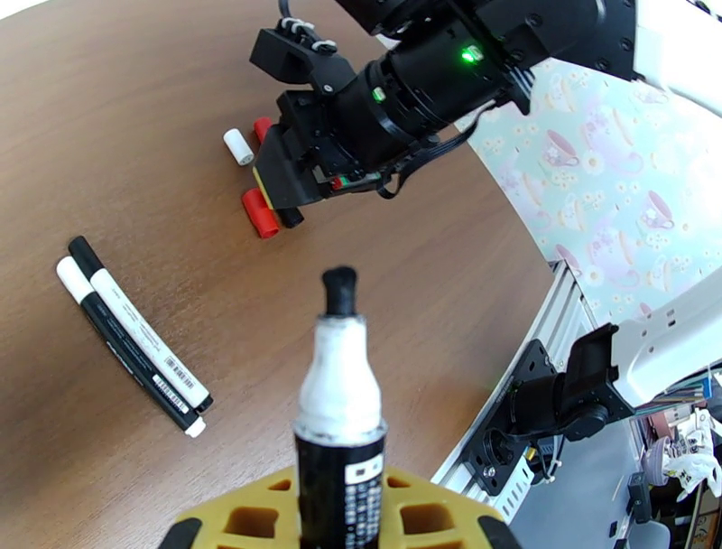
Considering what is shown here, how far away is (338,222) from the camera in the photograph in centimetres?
33.4

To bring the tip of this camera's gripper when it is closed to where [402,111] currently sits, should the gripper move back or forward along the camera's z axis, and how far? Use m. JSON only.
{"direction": "forward", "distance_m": 0.095}

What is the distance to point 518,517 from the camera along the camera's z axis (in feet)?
1.051

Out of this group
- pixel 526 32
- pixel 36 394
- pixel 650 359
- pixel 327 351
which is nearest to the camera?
pixel 327 351

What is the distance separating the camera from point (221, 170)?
294mm

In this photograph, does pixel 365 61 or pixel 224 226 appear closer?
pixel 224 226

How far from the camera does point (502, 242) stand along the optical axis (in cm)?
46.1

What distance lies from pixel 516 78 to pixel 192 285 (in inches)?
9.37

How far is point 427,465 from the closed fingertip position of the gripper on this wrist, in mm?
237

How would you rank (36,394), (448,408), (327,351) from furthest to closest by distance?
(448,408) > (36,394) > (327,351)

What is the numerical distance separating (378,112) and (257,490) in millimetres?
187

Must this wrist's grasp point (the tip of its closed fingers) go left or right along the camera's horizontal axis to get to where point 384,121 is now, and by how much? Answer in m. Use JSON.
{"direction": "right", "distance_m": 0.019}

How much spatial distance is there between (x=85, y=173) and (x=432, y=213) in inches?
13.60

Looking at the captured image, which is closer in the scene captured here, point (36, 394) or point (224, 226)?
point (36, 394)

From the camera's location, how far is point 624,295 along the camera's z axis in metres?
0.500

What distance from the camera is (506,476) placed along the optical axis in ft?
1.058

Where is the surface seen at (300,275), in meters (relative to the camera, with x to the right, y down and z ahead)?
(-0.033, -0.008, 0.297)

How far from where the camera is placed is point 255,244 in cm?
28.7

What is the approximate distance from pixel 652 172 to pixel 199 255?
59.1 cm

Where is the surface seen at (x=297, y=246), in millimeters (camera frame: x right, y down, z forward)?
(-37, -32, 305)

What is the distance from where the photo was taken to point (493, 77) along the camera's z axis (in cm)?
15.0

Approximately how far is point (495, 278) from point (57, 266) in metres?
0.433

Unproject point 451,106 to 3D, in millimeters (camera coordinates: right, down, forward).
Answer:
(55, -92, 173)

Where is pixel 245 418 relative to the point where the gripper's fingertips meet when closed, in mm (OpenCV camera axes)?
(-68, 39, 146)

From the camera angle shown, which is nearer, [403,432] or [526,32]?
[526,32]

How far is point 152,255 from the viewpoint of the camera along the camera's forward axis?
0.242m

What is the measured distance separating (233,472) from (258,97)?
336 mm
